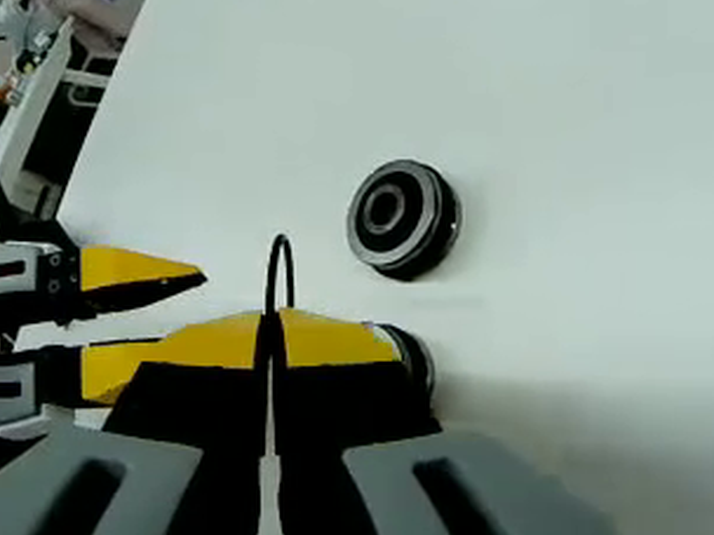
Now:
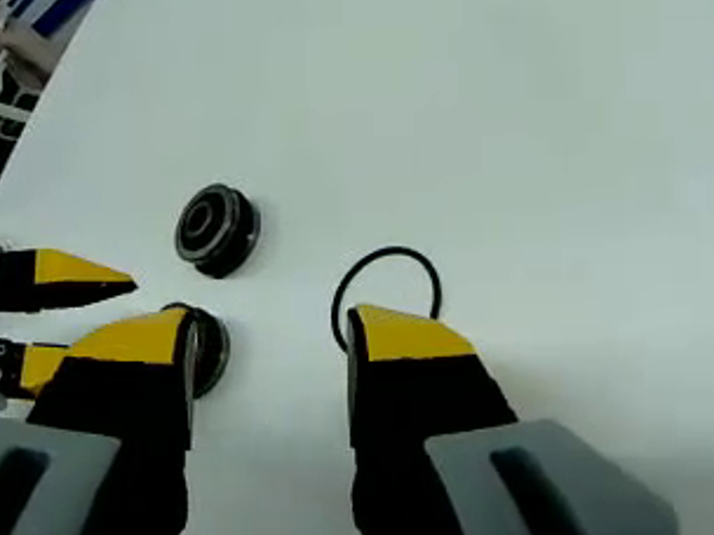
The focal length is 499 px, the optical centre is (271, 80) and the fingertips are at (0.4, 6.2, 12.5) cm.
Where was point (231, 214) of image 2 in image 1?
[433, 202]
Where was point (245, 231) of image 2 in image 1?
[448, 220]
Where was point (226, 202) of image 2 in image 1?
[423, 186]
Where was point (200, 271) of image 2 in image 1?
[385, 273]
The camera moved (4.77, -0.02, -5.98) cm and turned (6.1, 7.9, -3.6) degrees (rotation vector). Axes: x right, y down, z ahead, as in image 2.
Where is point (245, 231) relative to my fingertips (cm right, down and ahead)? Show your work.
Match in image 1: (448, 220)
Lens distortion: too large to triangulate
Depth ≈ 22.1 cm
Right of the camera ≈ -1.2 cm
Down from the camera ≈ 6.9 cm
Offset = (right, down, depth) - fingertips = (-1.2, 6.9, 22.1) - (0.4, 6.2, 12.5) = (-1.6, 0.7, 9.6) cm
Between the fingers? no
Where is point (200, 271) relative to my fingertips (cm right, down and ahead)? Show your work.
Match in image 1: (385, 273)
Lens distortion: too large to triangulate
Depth ≈ 22.7 cm
Right of the camera ≈ -3.4 cm
Down from the camera ≈ 9.2 cm
Offset = (right, down, depth) - fingertips = (-3.4, 9.2, 22.7) - (0.4, 6.2, 12.5) = (-3.8, 3.0, 10.2) cm
Between the fingers? no
